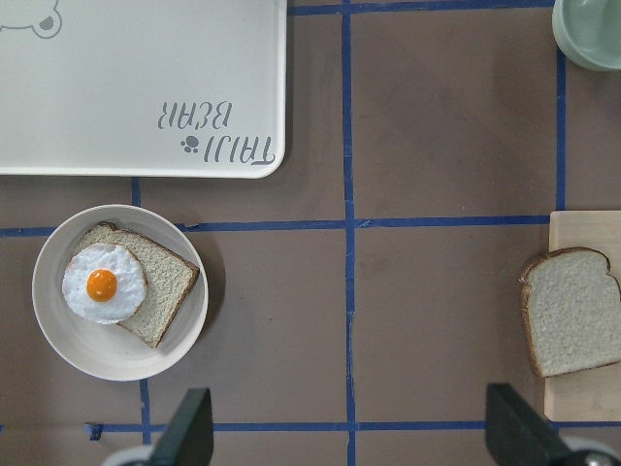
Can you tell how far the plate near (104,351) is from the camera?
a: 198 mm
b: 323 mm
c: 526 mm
c
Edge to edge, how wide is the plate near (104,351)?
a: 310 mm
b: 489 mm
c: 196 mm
c
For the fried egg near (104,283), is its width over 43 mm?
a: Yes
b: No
a
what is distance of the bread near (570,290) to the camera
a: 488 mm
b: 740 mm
a
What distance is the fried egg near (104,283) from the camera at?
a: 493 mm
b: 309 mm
a
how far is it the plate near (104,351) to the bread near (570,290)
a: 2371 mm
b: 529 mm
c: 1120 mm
b
